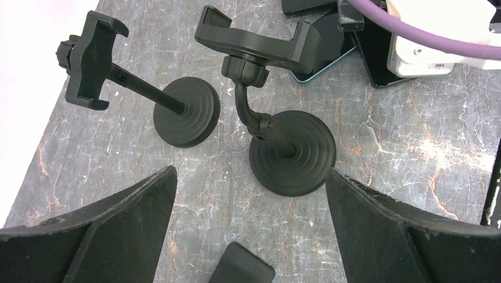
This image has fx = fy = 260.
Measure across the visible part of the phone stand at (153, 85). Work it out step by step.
True size: about 20.7 cm
Opposite edges: (59, 47), (219, 113)
Apparent size = sqrt((219 - 59)^2 + (113 - 47)^2) = 173 px
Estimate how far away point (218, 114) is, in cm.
38.2
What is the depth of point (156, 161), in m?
0.41
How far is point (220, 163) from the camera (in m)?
0.37
